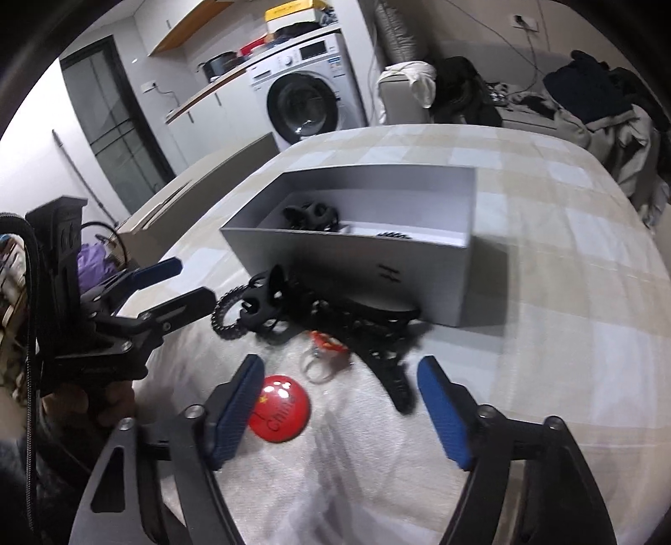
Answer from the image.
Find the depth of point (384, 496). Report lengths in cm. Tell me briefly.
Looking through the camera, point (384, 496) is about 9.8 cm away.

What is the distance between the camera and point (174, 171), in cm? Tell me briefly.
Relative to the camera, point (174, 171) sits at a depth of 181.6 cm.

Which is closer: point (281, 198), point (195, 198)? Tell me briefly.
The nearer to the camera, of point (281, 198) and point (195, 198), is point (281, 198).

